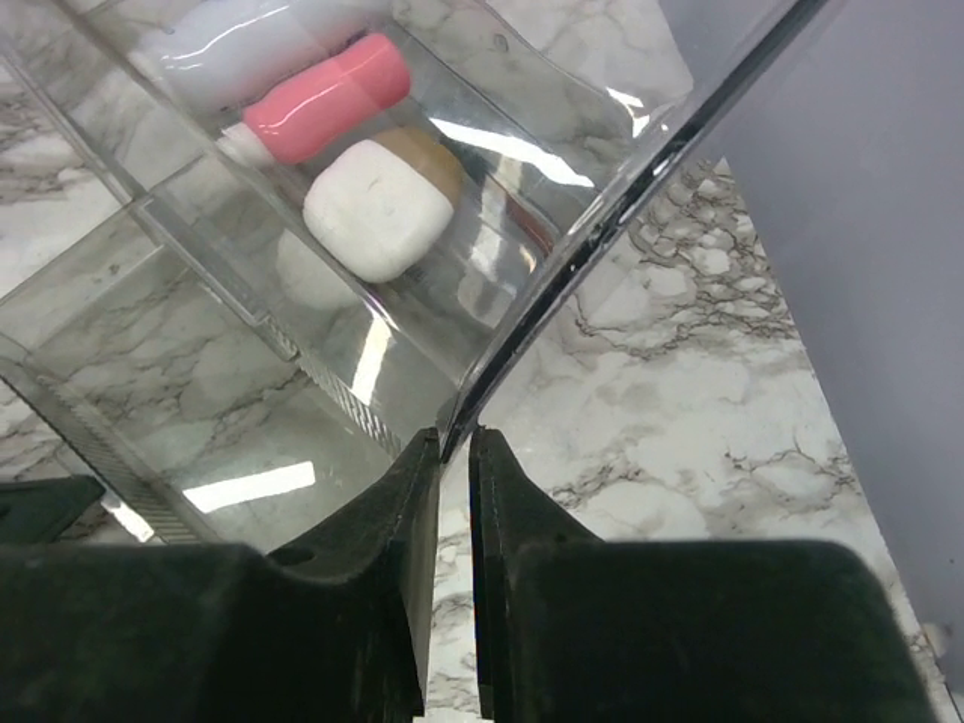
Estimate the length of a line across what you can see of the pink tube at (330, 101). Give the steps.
Actual size ~ 3.2 cm
Edges: (309, 68), (349, 130)
Size in pixels = sqrt((349 - 309)**2 + (130 - 68)**2) = 74 px
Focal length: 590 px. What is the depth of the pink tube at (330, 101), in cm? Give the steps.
Depth = focal length * actual size / size in pixels = 590 * 3.2 / 74 = 25.5 cm
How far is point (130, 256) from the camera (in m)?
0.39
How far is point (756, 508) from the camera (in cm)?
39.1
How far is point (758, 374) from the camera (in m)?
0.42
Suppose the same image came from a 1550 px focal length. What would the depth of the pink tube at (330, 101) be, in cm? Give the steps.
Depth = focal length * actual size / size in pixels = 1550 * 3.2 / 74 = 67.0 cm
